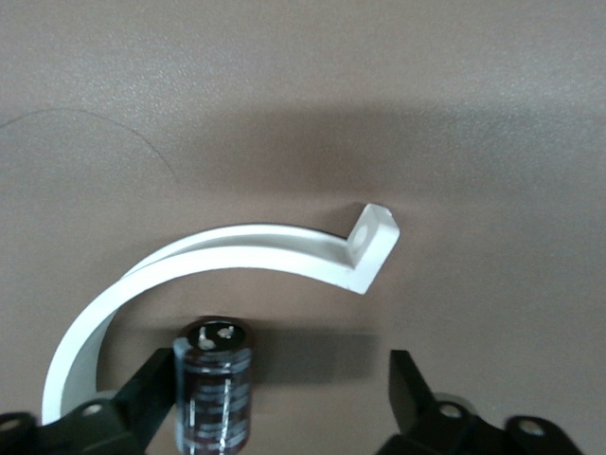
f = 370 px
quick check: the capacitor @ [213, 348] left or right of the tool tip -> left
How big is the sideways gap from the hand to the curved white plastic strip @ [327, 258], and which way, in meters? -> right 0.017 meters
